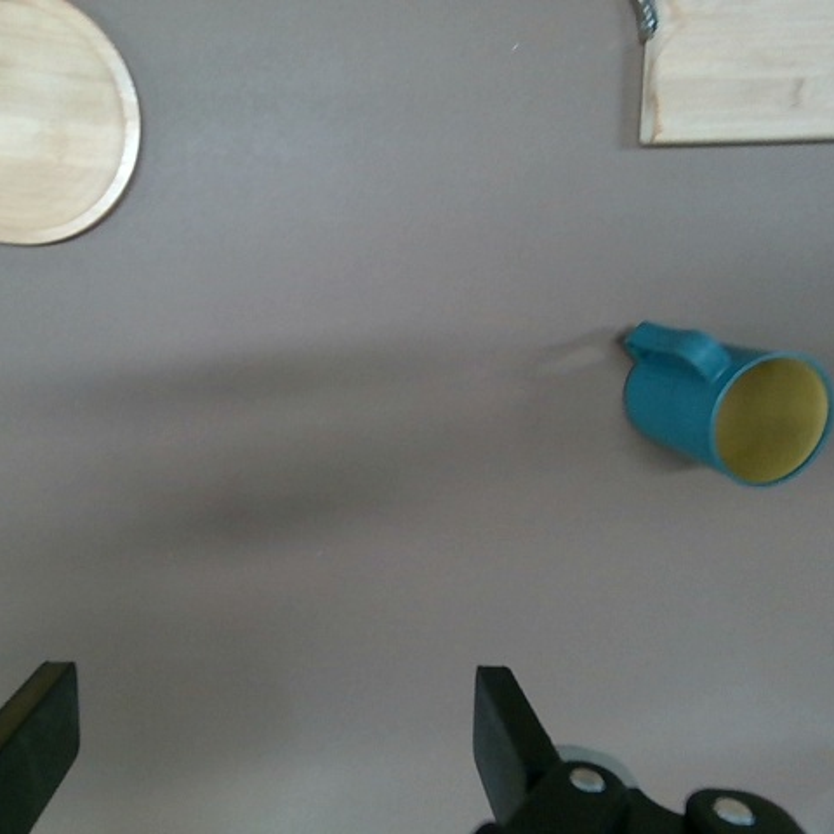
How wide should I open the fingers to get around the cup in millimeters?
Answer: 73
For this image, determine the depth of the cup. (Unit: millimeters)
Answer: 441
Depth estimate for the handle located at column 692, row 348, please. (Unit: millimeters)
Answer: 388
